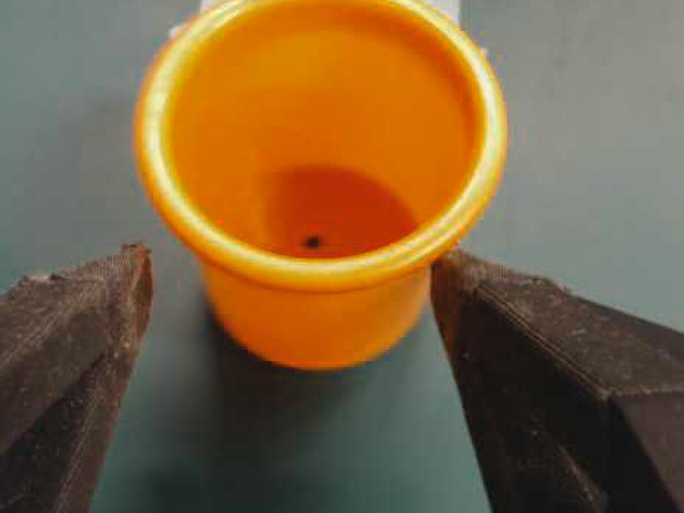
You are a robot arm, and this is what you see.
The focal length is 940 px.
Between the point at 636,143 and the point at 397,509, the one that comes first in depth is the point at 397,509.
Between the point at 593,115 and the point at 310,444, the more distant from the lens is the point at 593,115.
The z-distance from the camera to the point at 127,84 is 22 centimetres.
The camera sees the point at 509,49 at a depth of 23 centimetres.
